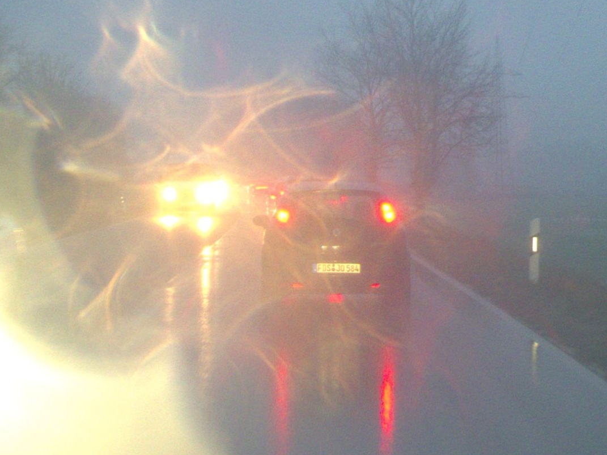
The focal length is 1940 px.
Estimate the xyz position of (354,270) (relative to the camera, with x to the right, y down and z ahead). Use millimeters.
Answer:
(538, 450, 20507)

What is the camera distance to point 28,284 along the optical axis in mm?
16912

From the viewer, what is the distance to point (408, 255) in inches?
806

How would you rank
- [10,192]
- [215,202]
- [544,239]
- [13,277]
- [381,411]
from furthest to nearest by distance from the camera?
[215,202]
[544,239]
[381,411]
[10,192]
[13,277]

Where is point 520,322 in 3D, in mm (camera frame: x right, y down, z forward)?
(2767, 1200, 24712)

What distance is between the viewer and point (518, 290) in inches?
970

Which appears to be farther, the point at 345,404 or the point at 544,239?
the point at 544,239

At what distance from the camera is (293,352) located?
20.4 metres

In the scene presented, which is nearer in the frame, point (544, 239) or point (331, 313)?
point (331, 313)

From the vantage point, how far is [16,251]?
17.6 m

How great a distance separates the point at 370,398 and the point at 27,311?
488cm

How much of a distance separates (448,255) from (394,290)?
669mm

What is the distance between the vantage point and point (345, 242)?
67.2 ft

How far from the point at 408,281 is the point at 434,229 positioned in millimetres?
609

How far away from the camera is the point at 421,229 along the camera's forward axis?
2061cm

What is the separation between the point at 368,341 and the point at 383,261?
0.86 metres

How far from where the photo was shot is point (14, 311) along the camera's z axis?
16.9 m

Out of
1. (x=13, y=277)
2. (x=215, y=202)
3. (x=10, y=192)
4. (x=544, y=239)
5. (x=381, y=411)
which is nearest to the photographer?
(x=13, y=277)

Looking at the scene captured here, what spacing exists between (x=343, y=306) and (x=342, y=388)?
0.86 m

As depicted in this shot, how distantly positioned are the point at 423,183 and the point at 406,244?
0.68 meters

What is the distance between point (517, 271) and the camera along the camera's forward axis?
81.0 feet

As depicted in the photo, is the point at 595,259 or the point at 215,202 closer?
the point at 595,259

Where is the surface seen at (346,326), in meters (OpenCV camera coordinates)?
(0.45, 1.04, 20.49)
